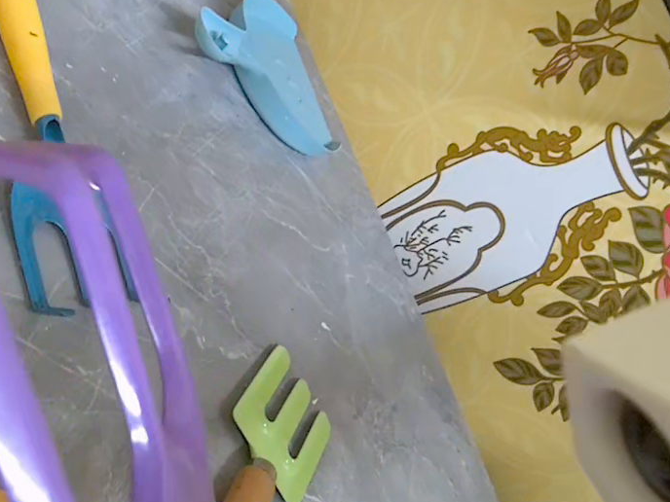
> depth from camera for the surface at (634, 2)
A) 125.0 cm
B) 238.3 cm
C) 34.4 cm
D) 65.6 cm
D
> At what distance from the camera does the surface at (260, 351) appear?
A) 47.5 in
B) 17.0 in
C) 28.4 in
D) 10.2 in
B
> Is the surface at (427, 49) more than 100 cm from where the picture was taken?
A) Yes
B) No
B
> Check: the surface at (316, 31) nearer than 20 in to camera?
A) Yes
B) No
B
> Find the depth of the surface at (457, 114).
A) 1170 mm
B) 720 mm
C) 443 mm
B
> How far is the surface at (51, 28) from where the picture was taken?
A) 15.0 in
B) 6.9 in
A
